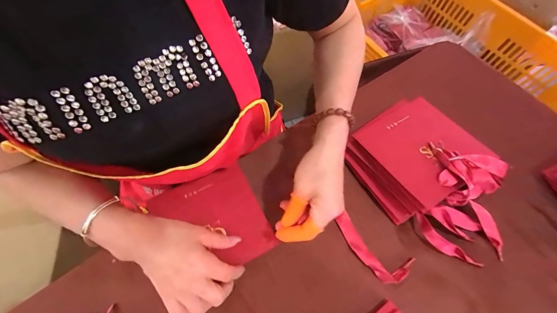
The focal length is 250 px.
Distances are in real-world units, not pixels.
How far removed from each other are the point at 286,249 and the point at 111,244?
0.202 metres

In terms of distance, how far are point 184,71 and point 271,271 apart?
10.20 inches

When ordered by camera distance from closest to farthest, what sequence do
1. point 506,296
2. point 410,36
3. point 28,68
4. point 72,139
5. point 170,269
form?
point 28,68 → point 72,139 → point 170,269 → point 506,296 → point 410,36

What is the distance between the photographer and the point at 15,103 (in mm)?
166

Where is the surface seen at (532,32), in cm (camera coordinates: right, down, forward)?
(74.2, -36.4, 72.7)

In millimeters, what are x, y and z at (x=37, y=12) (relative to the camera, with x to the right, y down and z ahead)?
(-152, -91, 157)

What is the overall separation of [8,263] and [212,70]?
0.733 meters

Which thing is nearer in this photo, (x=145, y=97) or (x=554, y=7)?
(x=145, y=97)

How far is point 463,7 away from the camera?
83.7cm

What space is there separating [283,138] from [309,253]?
0.571ft

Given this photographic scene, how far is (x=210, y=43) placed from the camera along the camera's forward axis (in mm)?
185

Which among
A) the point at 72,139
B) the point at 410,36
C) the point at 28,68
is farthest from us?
the point at 410,36

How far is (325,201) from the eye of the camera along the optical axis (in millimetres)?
262

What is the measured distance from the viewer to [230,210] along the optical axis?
0.345 m

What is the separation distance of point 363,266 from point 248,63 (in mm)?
291

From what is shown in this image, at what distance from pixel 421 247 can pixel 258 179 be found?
0.244m

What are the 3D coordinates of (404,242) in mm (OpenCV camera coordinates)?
(173, 118, 342)

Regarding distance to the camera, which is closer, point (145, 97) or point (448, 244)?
point (145, 97)

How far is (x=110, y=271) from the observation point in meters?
0.321

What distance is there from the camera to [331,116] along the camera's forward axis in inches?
11.20

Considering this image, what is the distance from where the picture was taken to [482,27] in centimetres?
82.5

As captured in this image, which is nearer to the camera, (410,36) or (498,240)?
(498,240)

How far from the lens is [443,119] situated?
36.6 centimetres
